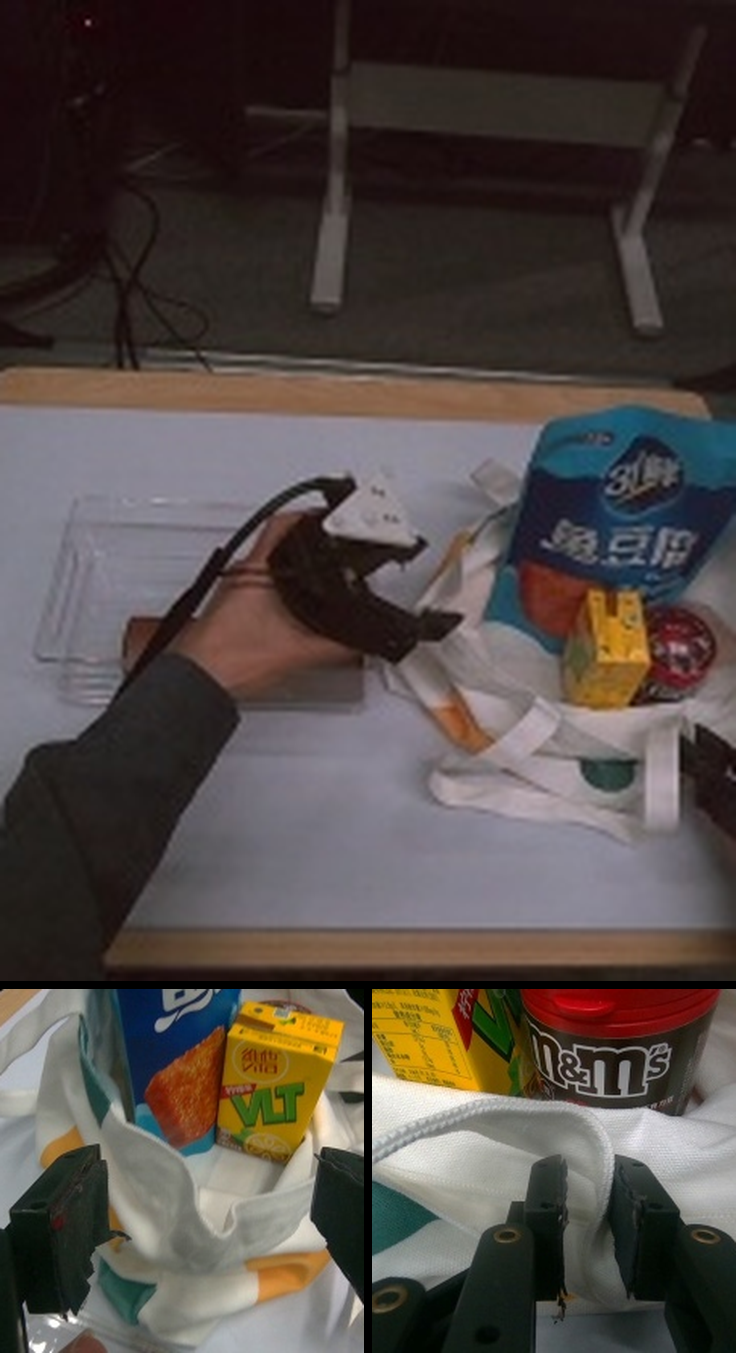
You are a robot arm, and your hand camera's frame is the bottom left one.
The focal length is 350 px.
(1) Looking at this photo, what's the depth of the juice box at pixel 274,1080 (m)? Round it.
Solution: 0.22 m
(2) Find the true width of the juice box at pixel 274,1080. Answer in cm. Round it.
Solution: 6 cm
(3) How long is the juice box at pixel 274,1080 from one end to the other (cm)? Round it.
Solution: 11 cm
